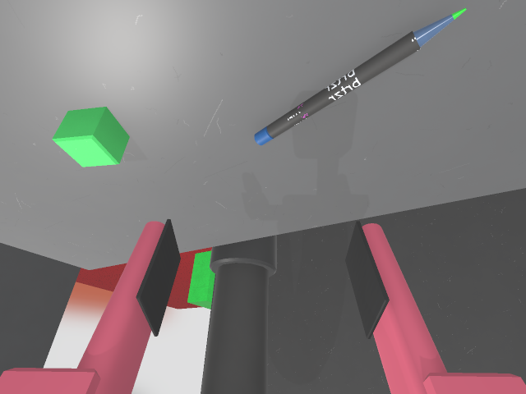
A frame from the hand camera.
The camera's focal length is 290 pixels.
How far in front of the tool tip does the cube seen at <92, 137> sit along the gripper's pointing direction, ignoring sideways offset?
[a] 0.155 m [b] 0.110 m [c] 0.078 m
c
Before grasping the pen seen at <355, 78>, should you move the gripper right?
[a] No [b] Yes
b
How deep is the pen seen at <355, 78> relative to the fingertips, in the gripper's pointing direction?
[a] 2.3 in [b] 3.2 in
b
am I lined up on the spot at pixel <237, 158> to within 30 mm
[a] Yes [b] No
b
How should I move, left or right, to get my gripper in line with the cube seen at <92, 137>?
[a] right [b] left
b
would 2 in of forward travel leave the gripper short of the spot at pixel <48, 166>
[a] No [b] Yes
b
